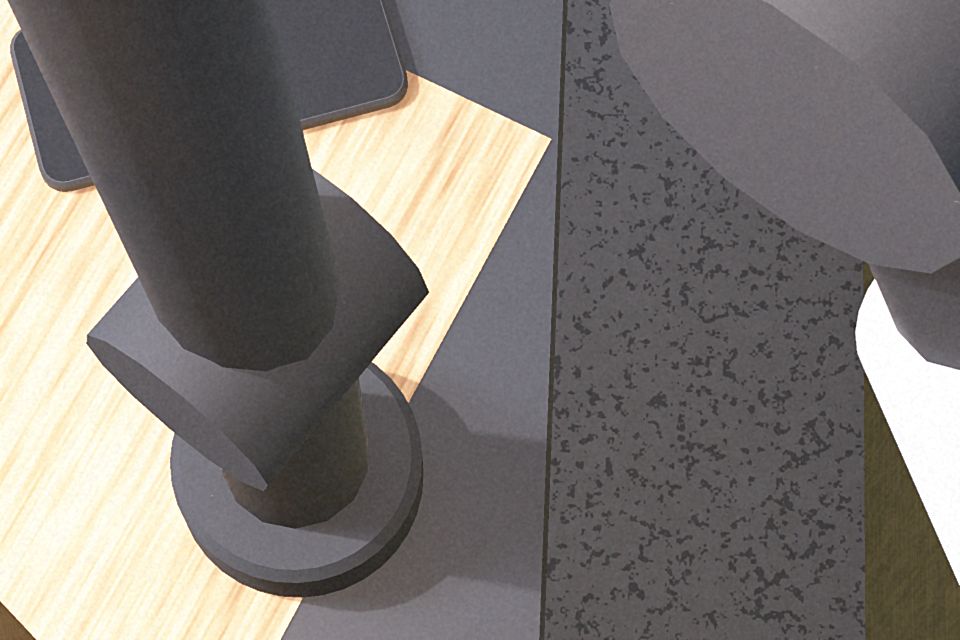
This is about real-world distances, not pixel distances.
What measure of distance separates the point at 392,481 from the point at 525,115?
17.4 cm

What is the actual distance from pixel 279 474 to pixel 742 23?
0.45 meters

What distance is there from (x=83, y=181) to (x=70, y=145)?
1.6 cm

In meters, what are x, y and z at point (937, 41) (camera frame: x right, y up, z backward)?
(0.069, 0.042, -0.357)

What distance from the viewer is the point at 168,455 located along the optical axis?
36.07 inches

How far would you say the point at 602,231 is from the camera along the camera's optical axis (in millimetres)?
1667

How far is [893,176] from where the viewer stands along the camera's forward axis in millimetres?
375

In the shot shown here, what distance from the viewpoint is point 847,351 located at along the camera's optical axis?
164.0 cm

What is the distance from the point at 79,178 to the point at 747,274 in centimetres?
79.4

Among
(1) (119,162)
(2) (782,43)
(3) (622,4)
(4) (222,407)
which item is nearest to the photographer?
(2) (782,43)

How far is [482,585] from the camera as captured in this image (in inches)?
35.50

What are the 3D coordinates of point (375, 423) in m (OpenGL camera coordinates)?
(-0.039, -0.039, -0.884)

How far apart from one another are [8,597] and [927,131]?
0.61 metres

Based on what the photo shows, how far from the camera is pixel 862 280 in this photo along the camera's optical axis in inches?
65.22

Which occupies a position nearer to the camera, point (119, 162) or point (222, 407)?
point (119, 162)

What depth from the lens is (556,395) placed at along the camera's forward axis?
162.9 cm

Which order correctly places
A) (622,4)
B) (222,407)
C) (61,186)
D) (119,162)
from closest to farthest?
(622,4) < (119,162) < (222,407) < (61,186)

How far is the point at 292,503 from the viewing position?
83.6cm

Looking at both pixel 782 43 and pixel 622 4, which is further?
pixel 622 4

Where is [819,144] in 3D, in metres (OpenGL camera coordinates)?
(0.055, 0.028, -0.384)

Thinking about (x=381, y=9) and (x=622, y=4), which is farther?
(x=381, y=9)

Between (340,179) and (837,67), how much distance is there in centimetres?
60.5

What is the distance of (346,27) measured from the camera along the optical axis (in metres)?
0.96
